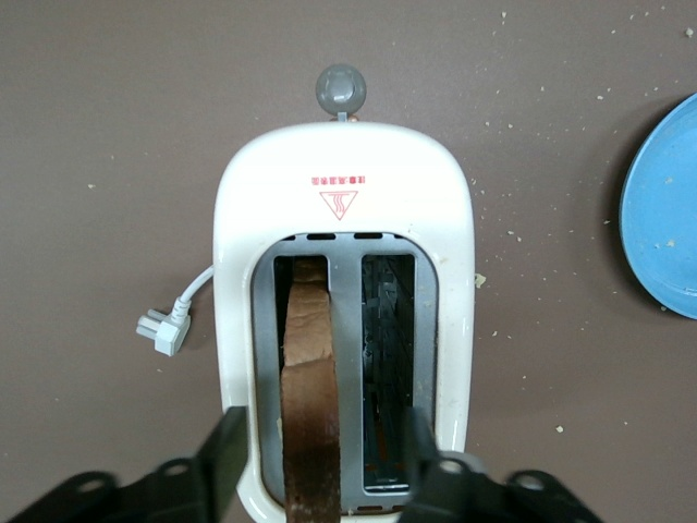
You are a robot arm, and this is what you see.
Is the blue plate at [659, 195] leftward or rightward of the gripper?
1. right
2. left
1
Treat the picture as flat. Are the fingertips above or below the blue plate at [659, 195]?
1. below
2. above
1
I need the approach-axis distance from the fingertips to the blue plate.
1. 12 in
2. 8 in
2
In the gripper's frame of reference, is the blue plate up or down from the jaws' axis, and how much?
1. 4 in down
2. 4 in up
2
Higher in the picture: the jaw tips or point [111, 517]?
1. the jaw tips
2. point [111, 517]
1
